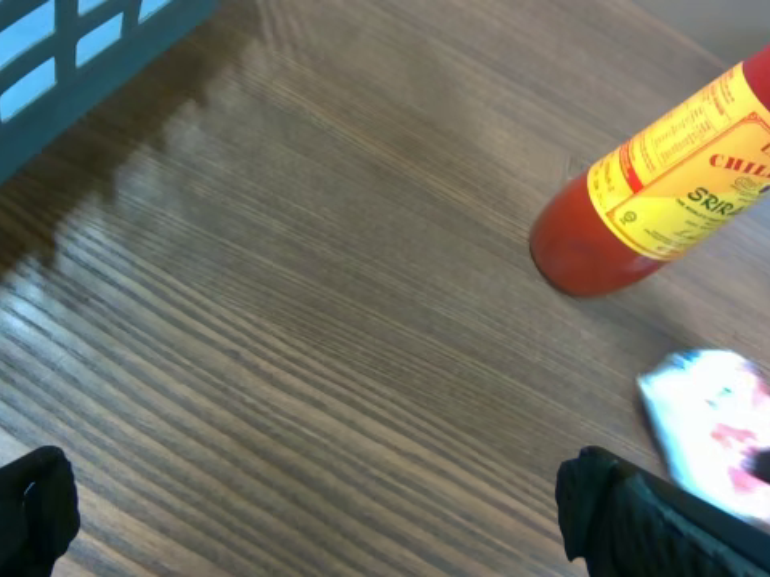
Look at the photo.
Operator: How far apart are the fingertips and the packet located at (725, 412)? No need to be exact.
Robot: Around 0.24 m.
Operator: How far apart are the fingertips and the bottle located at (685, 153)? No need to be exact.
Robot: Around 0.21 m.
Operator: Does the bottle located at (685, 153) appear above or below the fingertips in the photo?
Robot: Above.
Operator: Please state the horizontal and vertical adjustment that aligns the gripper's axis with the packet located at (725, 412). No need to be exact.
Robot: 0.19 m to the right, 0.09 m down.
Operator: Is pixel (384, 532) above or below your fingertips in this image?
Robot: Below.
